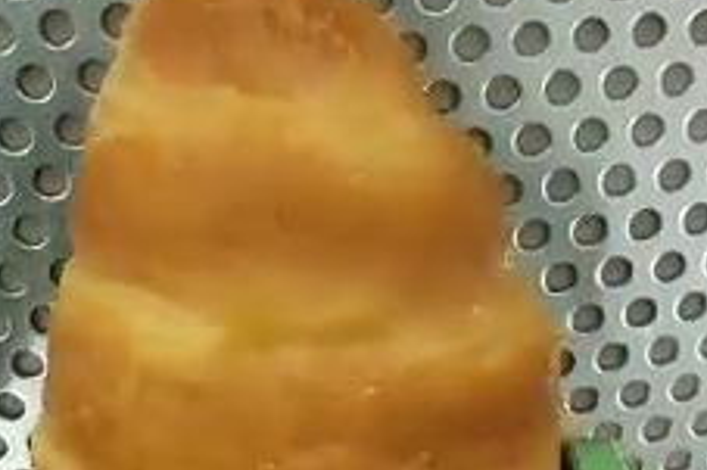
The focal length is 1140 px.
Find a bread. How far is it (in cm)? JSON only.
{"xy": [284, 378], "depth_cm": 11.4}
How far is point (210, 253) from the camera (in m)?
0.114
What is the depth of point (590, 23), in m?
0.147
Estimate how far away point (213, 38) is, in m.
0.117
